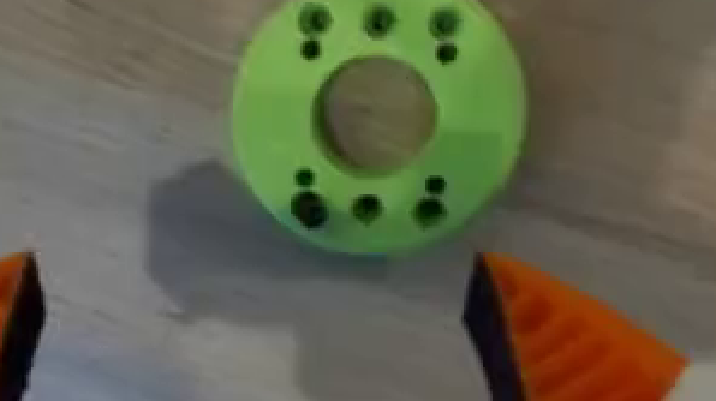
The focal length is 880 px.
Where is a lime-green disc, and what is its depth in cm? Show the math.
Pixel: (395, 15)
Endpoints: (231, 111), (524, 111)
Span in the image = 524 - 231 = 293 px
Actual span: about 8.8 cm
Distance from the camera = focal length * actual span / span in the image = 880 * 8.8 / 293 = 26.4 cm
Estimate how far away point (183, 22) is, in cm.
29.1
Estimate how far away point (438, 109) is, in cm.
26.1
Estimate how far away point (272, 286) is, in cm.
30.6
